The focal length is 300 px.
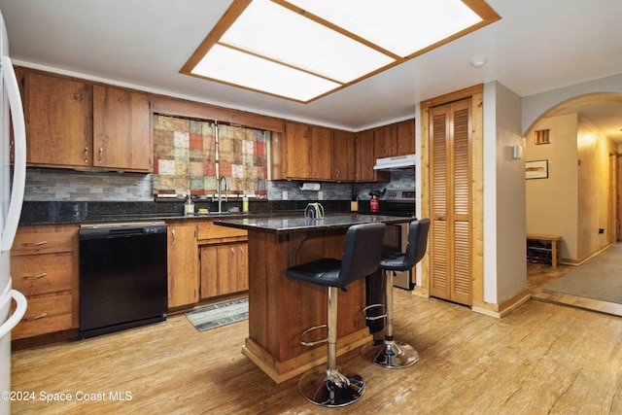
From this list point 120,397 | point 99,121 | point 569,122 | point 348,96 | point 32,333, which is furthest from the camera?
point 569,122

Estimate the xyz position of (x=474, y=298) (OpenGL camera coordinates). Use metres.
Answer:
(1.74, -0.97, -3.14)

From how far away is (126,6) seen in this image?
1833mm

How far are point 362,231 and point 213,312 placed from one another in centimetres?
223

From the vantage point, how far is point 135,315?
2.74 meters

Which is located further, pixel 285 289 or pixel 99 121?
pixel 99 121

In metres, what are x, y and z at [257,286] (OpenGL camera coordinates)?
(-0.39, -0.57, -2.14)

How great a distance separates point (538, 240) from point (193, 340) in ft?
19.4

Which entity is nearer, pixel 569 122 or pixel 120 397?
pixel 120 397

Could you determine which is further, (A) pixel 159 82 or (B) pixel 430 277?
(B) pixel 430 277

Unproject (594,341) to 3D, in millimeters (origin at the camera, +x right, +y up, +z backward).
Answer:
(2314, -1096, -2416)

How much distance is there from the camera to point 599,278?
13.6ft

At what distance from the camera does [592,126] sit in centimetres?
559

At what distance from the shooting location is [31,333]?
235 cm

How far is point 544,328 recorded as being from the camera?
2.67 metres

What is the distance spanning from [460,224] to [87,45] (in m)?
3.81

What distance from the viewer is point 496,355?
2.22 meters

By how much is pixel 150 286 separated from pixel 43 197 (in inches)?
52.1

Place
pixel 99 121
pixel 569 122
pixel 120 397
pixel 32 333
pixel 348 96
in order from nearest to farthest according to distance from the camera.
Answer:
pixel 120 397
pixel 32 333
pixel 99 121
pixel 348 96
pixel 569 122

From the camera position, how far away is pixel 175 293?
3.03 metres

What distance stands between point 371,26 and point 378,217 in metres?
1.38

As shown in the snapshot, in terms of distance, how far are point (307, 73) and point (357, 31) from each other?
72 cm

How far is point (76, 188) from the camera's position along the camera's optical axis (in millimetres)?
2975
